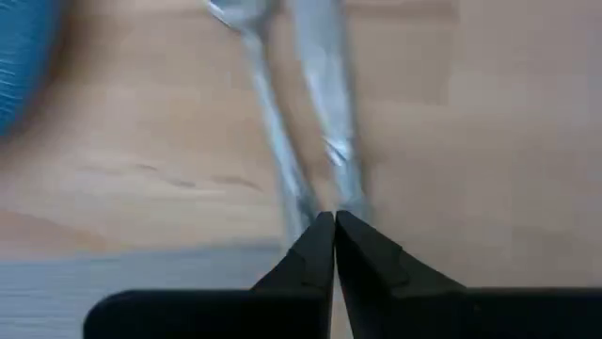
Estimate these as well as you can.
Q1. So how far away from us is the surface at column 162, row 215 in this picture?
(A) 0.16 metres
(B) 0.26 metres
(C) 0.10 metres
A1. A

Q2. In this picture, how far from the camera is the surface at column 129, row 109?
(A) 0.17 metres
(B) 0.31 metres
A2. A

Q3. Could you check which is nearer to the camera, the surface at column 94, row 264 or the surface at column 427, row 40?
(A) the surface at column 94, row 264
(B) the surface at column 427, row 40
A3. B

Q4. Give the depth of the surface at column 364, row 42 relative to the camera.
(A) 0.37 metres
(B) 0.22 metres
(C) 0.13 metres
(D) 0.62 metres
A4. C

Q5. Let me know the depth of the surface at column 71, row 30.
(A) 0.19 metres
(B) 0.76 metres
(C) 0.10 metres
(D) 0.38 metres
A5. A

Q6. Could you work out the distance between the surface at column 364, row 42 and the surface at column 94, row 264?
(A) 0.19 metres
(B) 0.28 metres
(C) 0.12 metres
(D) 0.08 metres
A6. A

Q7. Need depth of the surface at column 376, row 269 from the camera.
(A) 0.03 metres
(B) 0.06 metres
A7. B

